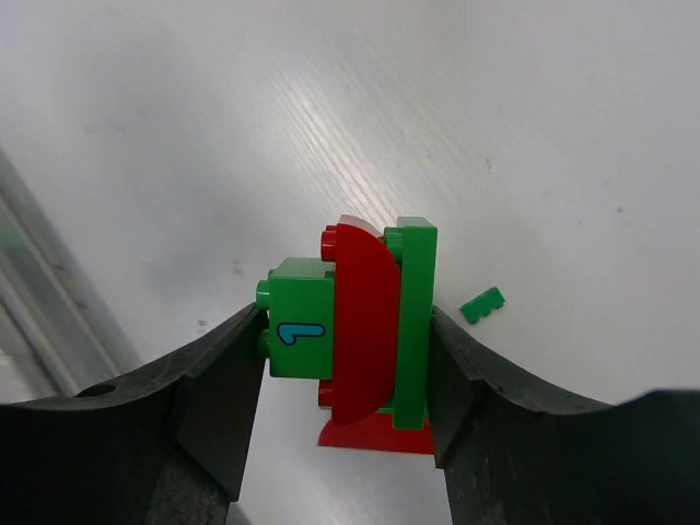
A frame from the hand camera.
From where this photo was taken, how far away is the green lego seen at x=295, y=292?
Maybe 0.123 m.
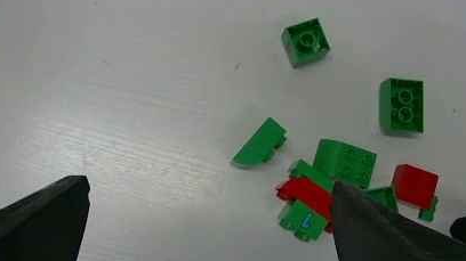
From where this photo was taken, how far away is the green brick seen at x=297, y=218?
Maybe 0.359 m.
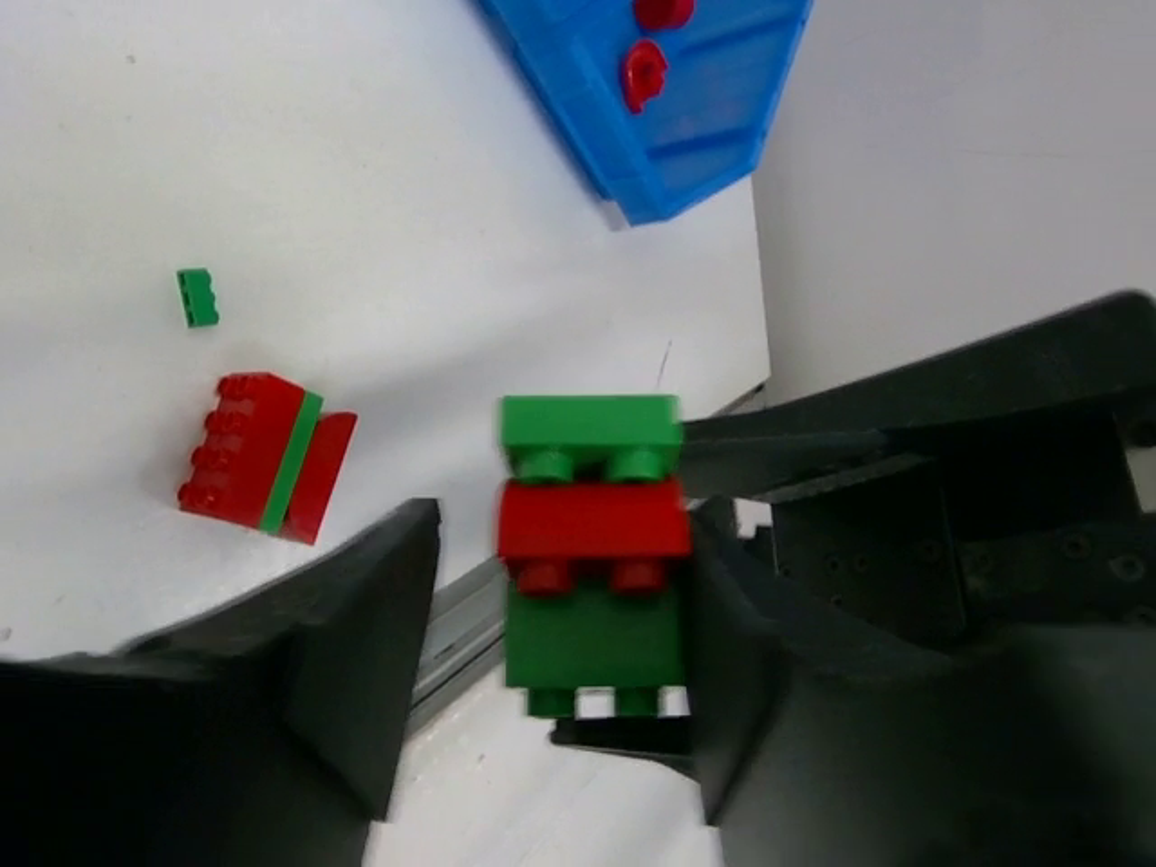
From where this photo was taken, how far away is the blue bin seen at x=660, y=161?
Maybe 0.525 m.
